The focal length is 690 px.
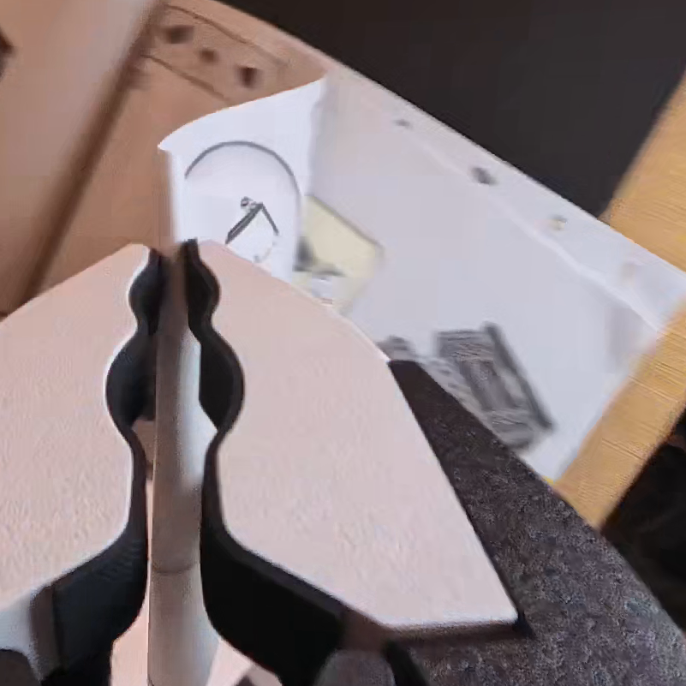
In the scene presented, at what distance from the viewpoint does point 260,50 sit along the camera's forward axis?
202mm

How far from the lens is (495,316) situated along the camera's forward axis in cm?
21.2

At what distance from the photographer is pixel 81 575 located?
65 millimetres

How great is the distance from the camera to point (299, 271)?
0.658 ft

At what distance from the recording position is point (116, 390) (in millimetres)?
90

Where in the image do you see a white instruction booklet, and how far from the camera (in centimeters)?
(405, 273), 20.9 centimeters

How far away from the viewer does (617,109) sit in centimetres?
20.3

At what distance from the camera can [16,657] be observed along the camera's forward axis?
5.7 centimetres
